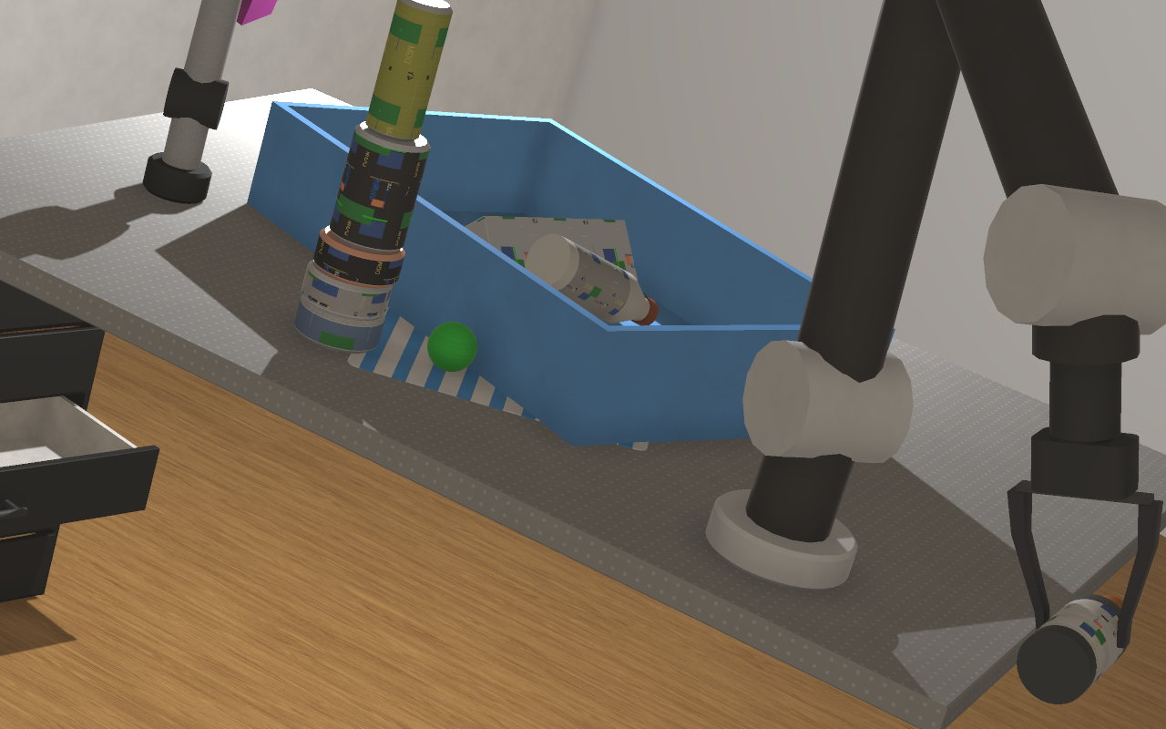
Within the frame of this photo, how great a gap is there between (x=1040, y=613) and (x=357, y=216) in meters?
0.814

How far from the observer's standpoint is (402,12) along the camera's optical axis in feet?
7.928

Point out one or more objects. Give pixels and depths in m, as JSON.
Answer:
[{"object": "bottle", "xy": [1071, 649], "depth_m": 1.913}]

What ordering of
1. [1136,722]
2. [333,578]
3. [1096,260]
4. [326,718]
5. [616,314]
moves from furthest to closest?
[1136,722], [333,578], [326,718], [616,314], [1096,260]

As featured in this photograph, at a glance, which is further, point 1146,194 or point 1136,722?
point 1146,194

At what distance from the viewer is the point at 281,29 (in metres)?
5.651

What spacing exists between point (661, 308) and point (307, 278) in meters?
0.541

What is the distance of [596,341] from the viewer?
7.969ft

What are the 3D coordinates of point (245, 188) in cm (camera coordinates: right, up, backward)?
(-37.9, 19.8, -290.9)

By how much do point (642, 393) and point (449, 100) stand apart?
3.762m

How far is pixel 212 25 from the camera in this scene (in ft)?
9.075

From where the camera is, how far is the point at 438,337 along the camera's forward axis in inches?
99.28

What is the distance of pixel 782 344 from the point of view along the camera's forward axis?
226.3 cm

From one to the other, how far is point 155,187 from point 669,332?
65.0 cm

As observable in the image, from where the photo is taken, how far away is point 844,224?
2228 mm

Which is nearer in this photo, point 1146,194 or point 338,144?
point 338,144

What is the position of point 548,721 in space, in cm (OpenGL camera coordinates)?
(-5.3, -54.8, -398.5)

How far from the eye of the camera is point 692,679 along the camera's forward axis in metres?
4.263
